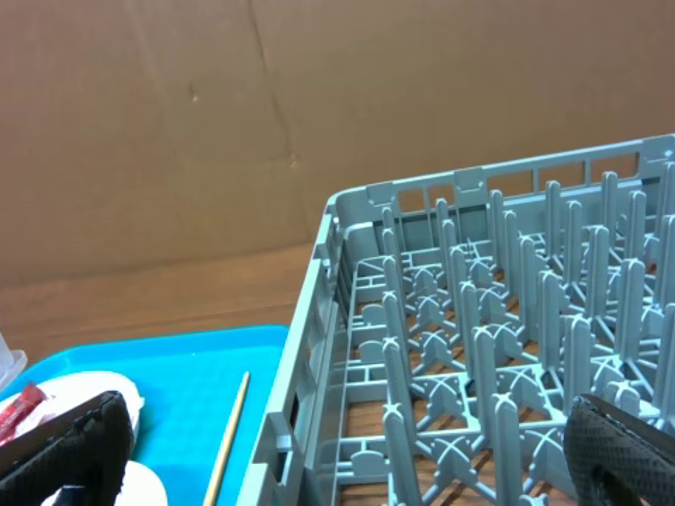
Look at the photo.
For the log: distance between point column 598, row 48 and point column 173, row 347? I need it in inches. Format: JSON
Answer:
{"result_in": 21.9}
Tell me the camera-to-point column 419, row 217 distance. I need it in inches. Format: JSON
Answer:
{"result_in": 19.4}
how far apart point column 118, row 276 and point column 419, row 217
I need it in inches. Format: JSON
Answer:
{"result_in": 18.4}
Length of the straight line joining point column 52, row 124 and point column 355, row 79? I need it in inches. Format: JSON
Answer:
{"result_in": 16.2}
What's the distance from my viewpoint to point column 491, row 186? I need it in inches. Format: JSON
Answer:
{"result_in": 19.1}
